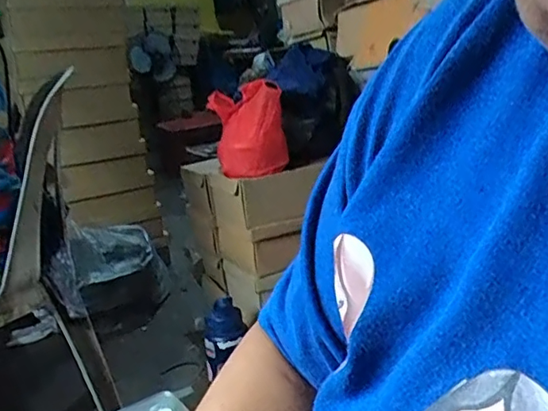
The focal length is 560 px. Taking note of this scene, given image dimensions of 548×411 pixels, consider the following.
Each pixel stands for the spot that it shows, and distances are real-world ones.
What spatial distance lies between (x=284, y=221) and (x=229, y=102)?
273 mm

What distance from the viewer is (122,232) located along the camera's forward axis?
174.0 cm

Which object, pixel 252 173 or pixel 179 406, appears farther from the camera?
pixel 252 173

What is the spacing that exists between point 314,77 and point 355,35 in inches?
4.90

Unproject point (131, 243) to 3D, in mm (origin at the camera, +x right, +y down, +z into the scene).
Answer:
(-420, 111, 1646)

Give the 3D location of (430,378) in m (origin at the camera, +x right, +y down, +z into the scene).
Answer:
(0.048, 0.053, 0.172)

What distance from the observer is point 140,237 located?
1674 mm

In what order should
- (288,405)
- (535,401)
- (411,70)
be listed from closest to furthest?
(535,401) → (411,70) → (288,405)

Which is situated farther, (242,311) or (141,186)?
(141,186)

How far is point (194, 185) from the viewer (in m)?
1.302

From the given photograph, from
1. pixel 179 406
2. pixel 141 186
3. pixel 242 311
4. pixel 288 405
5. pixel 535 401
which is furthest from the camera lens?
pixel 141 186

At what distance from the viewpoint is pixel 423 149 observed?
0.208m

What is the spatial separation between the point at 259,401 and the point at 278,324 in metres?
0.045

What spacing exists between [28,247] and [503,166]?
904 mm

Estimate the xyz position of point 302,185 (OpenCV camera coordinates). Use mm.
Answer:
(62, -43, 1199)

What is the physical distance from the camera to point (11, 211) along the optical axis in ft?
2.998

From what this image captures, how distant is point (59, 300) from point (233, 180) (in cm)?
39.8

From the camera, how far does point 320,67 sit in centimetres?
123.8

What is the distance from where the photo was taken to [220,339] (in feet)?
3.510

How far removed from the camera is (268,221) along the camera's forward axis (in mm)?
1145

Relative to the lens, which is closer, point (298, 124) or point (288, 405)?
point (288, 405)

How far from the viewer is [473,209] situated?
0.191 metres

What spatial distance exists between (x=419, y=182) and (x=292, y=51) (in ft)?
3.695
